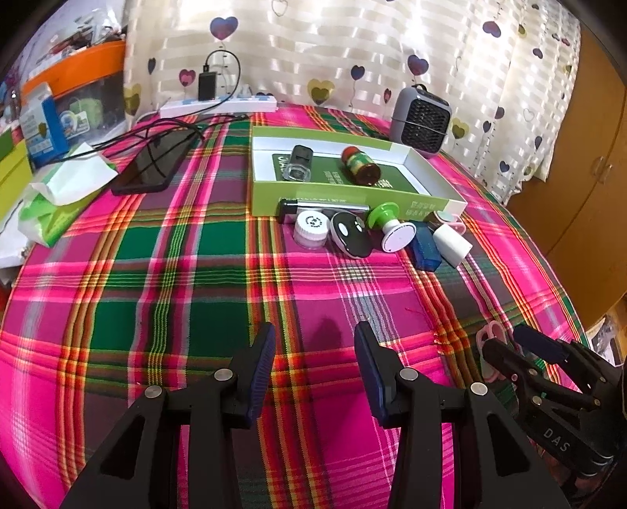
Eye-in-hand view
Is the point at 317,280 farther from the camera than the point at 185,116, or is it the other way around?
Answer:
the point at 185,116
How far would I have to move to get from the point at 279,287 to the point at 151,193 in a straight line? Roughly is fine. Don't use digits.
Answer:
seventeen centimetres
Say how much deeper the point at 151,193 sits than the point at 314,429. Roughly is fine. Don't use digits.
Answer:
ten centimetres
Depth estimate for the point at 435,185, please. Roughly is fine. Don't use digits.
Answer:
twenty-nine centimetres
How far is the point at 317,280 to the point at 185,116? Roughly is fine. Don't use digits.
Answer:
forty-five centimetres
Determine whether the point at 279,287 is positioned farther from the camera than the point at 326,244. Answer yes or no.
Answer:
no
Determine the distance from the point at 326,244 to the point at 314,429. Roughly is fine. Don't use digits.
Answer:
fourteen centimetres
